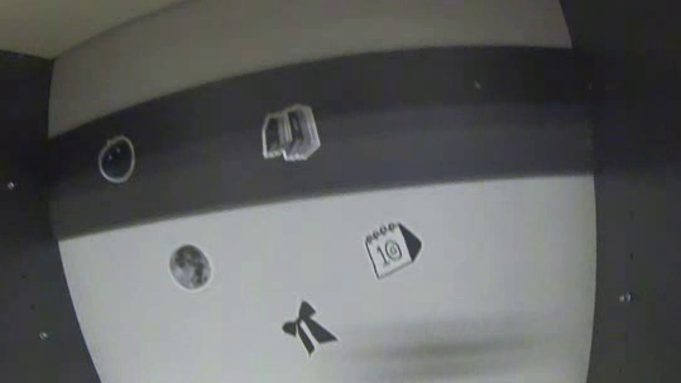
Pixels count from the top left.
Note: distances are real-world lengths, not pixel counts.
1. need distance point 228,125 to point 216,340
Approximately 20.0cm
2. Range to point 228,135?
Approximately 30.9cm
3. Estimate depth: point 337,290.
Approximately 29.7cm
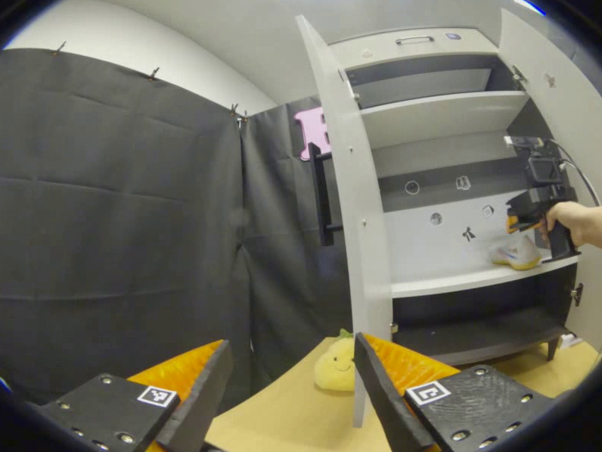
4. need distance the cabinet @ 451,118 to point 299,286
Approximately 84.7cm
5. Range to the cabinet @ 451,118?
Approximately 52.6cm
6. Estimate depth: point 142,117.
Approximately 86.2cm
